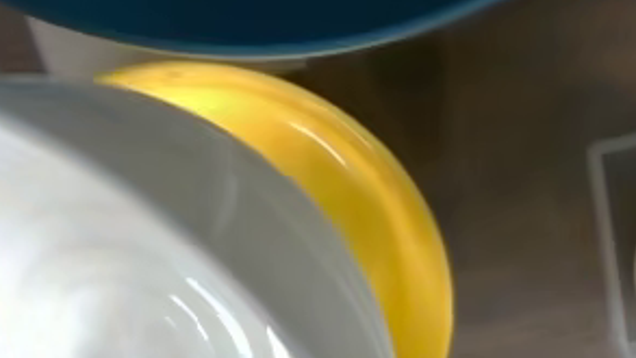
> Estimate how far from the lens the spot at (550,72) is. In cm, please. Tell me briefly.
Estimated at 20.3 cm.
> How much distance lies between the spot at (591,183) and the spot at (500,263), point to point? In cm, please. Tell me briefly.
Roughly 3.8 cm in a straight line.
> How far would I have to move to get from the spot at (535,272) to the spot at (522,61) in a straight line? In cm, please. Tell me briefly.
~6.7 cm
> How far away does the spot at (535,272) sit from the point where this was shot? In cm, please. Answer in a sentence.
Its depth is about 22.0 cm.
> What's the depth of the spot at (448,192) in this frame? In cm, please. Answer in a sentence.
The depth is 21.5 cm.
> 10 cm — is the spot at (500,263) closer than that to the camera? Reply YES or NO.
NO
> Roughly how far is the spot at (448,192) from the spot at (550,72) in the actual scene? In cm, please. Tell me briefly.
Just about 4.7 cm.
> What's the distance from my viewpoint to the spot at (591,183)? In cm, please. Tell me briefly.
21.1 cm from the camera.
